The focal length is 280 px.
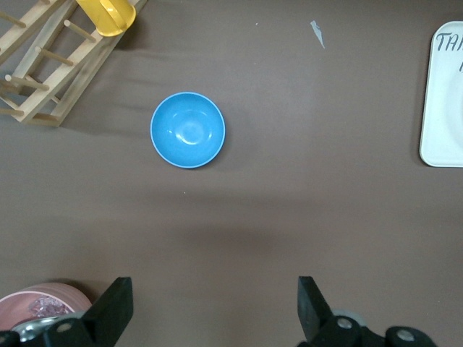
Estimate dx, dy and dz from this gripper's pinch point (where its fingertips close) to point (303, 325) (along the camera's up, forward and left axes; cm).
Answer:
(-1.2, -2.4, -4.5)

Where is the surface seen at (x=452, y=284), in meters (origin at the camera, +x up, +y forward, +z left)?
(-0.224, 0.578, -0.455)

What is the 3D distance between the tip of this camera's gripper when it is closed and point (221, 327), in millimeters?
516

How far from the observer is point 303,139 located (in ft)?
1.798

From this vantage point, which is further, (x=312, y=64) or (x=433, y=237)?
(x=433, y=237)

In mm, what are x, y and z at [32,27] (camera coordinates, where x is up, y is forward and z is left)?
(247, 462, 333)

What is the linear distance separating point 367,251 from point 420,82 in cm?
34.5

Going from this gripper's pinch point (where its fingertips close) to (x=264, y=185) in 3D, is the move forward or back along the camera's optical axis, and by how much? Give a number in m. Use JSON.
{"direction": "forward", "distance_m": 0.398}

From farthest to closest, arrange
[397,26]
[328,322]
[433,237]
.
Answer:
[433,237] → [397,26] → [328,322]

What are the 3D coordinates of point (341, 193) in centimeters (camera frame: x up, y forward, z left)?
(-3.3, 56.0, -21.5)

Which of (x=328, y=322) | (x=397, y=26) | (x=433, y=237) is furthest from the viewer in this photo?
(x=433, y=237)

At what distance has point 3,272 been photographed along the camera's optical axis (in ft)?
1.978

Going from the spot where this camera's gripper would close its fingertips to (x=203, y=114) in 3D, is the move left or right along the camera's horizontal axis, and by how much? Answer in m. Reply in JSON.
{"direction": "left", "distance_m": 0.048}

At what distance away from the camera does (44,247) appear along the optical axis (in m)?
0.593

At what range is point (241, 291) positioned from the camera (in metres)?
0.594

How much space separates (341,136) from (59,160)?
569 millimetres

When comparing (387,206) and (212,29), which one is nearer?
(212,29)

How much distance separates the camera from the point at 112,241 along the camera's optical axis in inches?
23.09

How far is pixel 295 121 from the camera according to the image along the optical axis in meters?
0.543

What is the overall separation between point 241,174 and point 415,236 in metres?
0.377

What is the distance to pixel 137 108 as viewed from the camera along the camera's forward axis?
21.56 inches

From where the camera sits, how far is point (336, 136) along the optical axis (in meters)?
0.545

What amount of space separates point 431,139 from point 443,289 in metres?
0.315

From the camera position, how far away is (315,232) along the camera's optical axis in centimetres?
57.2

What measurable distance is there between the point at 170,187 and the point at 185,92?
7.50 inches

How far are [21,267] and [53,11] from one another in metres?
0.519

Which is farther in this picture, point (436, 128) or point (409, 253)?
point (409, 253)
